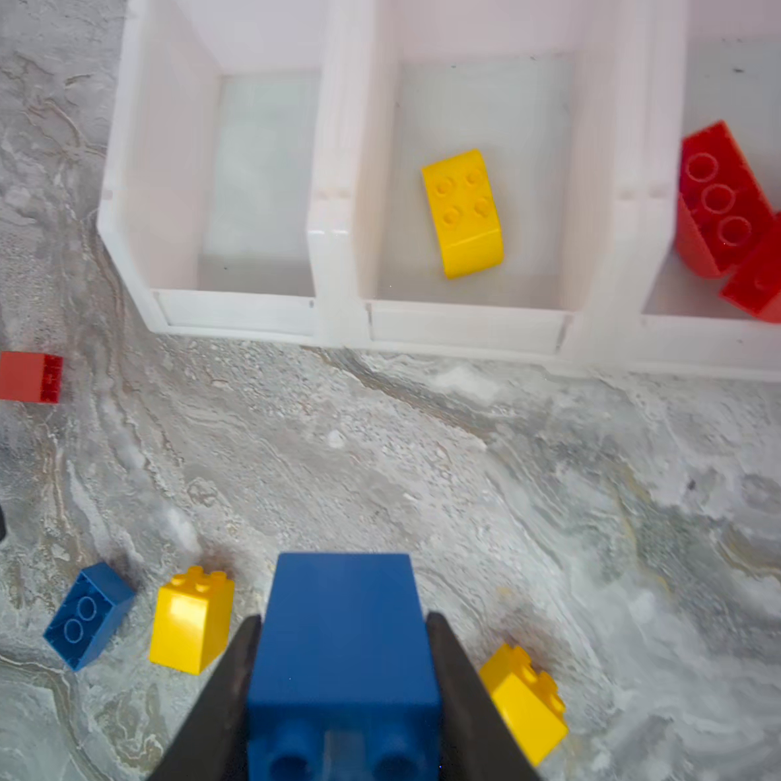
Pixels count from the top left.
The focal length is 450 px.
Do you know how wide the yellow lego at (464,212) is? Round it.
Answer: About 3cm, judging by the image.
When you look at this photo, can you tell me which of the two, the blue lego at (344,657) or the containers at (235,309), is positioned farther away from the camera that took it?
Answer: The containers, it's more distant.
